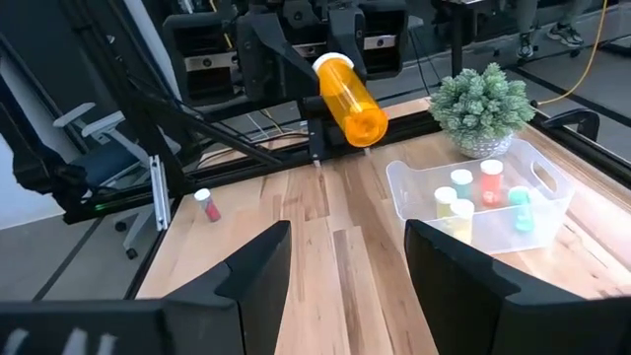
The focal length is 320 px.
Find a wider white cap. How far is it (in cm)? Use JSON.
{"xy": [202, 193], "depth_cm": 56.7}
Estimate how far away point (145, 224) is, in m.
2.04
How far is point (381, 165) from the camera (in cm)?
61.1
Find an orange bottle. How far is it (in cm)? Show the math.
Pixel: (360, 117)
Opposite edges: (330, 110), (366, 88)
Span in the image = sqrt((366 - 330)^2 + (110 - 88)^2) = 42 px
Actual span ≈ 2.2 cm
Depth = focal length * actual span / span in the image = 320 * 2.2 / 42 = 16.8 cm
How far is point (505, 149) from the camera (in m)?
0.50
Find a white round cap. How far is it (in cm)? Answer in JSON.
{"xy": [329, 55], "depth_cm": 19.1}
